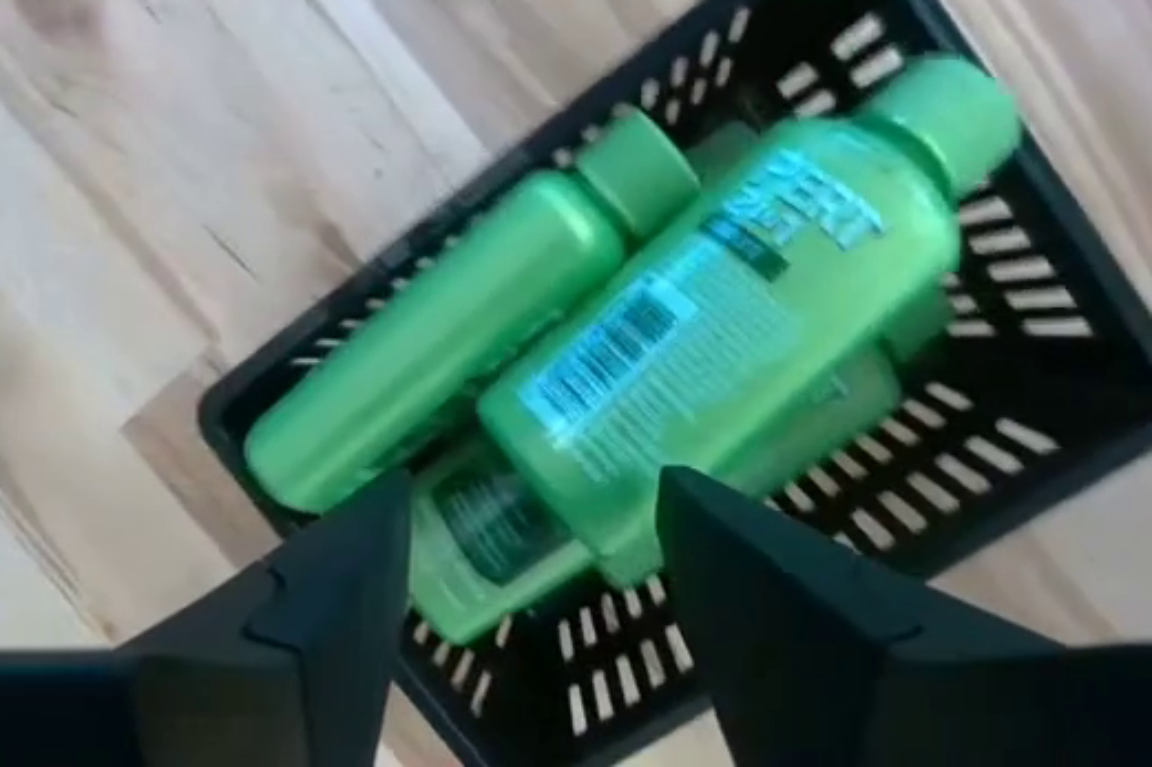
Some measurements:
<question>How wide does the hand have to open to take the green bottle at (540, 250) (metres)? Just the number.</question>
<answer>0.020</answer>
<question>how big is the green bottle at (540, 250) lengthwise
Report lengths in metres. Just the number.</question>
<answer>0.095</answer>
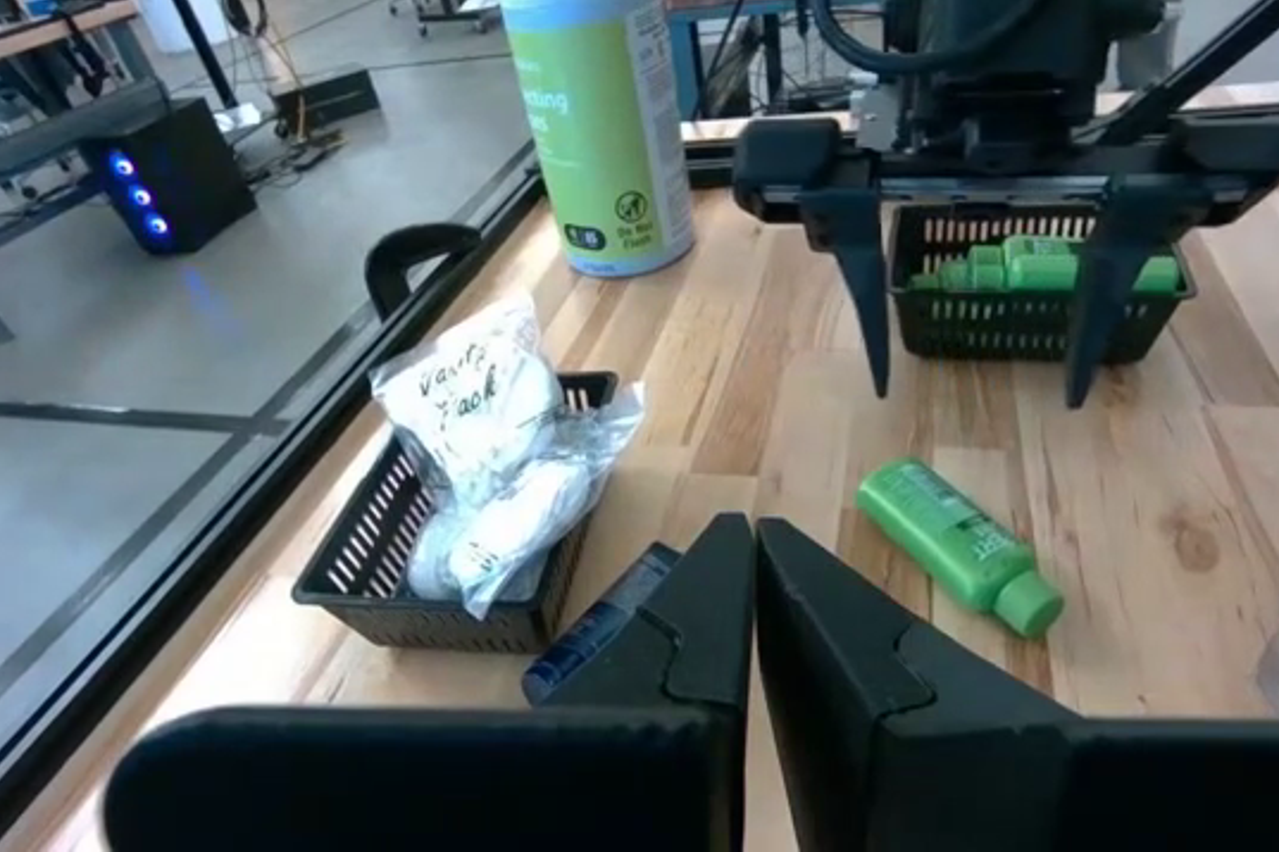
<question>How wide does the hand have to open to take the bottle at (965, 550) (metres)? Just the number.</question>
<answer>0.036</answer>
<question>how big is the bottle at (965, 550) lengthwise
Report lengths in metres. Just the number.</question>
<answer>0.100</answer>
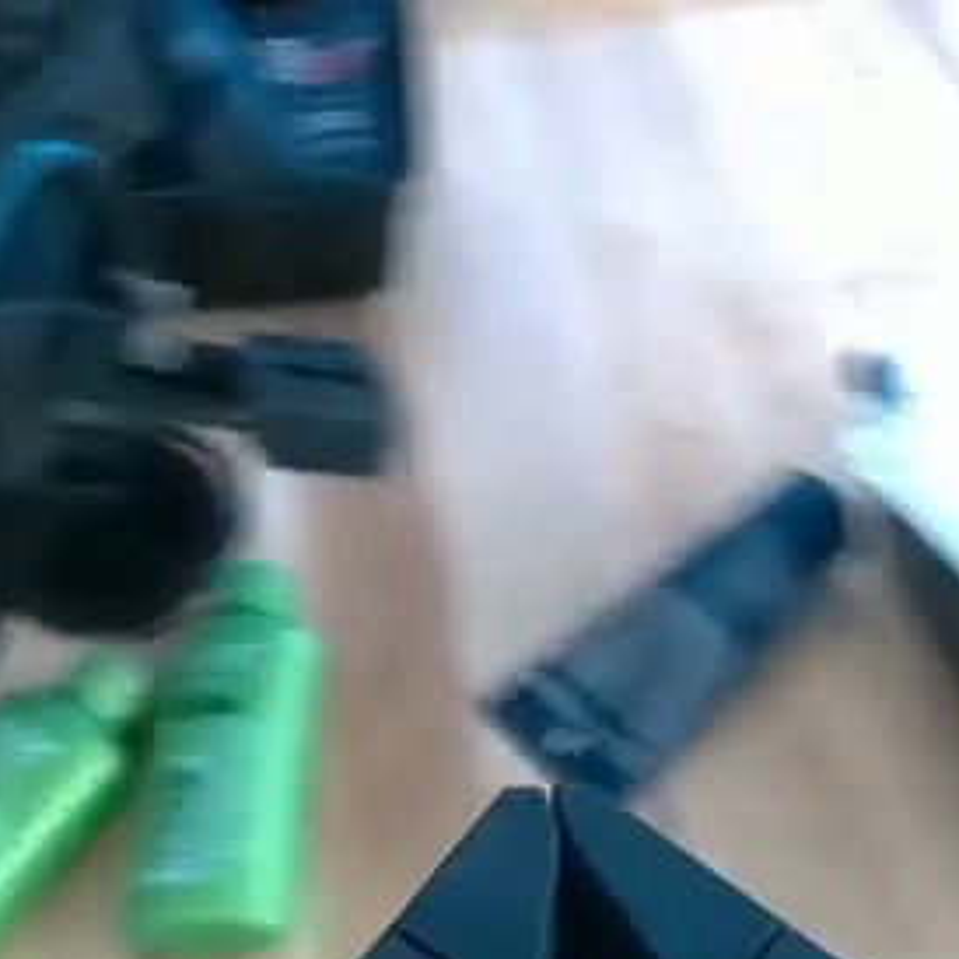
<question>How wide does the hand have to open to take the dark blue squeeze tube at (617, 701) (metres)? Just the number.</question>
<answer>0.035</answer>
<question>how big is the dark blue squeeze tube at (617, 701) lengthwise
Report lengths in metres. Just the number.</question>
<answer>0.099</answer>
